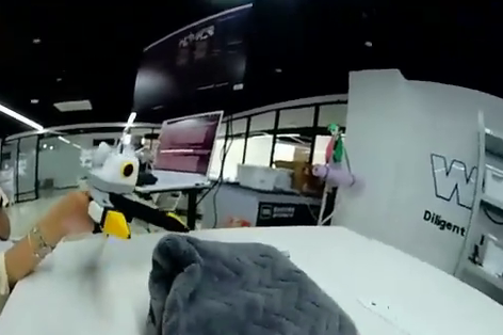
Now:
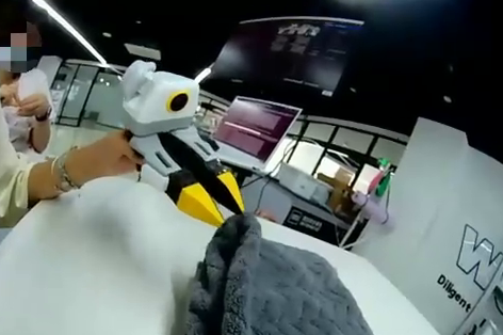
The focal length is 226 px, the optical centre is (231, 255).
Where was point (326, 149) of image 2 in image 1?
[275, 136]
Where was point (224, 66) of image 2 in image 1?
[143, 97]
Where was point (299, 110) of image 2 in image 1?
[221, 113]
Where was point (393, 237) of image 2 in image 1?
[366, 194]
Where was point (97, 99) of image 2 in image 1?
[46, 166]
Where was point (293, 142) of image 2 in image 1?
[241, 141]
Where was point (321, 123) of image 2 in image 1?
[261, 113]
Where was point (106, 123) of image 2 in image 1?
[63, 185]
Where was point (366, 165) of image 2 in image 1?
[317, 137]
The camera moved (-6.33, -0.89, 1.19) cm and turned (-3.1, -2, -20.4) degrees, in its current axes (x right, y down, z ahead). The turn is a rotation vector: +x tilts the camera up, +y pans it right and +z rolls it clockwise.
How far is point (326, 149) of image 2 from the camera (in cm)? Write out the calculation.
Match in image 1: (275, 136)
Lens distortion: too large to triangulate
Depth ≈ 400.8 cm
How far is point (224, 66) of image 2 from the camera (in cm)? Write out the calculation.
Match in image 1: (143, 97)
Lens distortion: too large to triangulate
Depth ≈ 70.0 cm
